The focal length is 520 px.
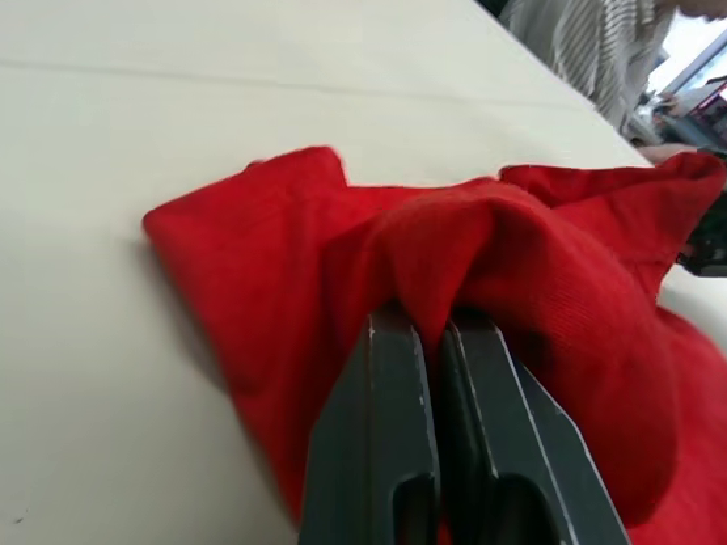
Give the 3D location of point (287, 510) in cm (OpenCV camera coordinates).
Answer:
(-1.6, 4.9, 10.6)

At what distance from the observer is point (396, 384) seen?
0.07m

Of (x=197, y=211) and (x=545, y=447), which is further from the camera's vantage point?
(x=197, y=211)

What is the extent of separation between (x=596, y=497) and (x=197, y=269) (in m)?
0.10

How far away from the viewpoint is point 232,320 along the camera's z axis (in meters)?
0.12

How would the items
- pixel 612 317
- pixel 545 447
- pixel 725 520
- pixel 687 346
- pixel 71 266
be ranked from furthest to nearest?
pixel 687 346 → pixel 725 520 → pixel 71 266 → pixel 612 317 → pixel 545 447

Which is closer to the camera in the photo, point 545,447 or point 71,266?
point 545,447

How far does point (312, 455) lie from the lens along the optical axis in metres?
0.06

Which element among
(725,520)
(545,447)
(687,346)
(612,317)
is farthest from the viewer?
(687,346)

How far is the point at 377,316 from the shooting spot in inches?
3.11

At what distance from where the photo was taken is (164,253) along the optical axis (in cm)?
12.7

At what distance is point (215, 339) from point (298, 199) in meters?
0.05

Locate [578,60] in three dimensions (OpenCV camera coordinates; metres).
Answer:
(0.333, -0.328, 0.793)

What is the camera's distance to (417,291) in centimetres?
8.0

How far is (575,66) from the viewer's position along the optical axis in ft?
2.63

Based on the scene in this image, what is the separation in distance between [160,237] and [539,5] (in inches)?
33.46

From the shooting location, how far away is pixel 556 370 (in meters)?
0.08

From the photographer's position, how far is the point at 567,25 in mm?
809

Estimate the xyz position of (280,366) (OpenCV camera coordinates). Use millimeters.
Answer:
(-18, 21, 115)

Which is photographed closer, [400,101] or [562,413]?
[562,413]

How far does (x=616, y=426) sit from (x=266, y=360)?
71 mm

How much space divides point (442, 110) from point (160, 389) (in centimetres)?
23.2
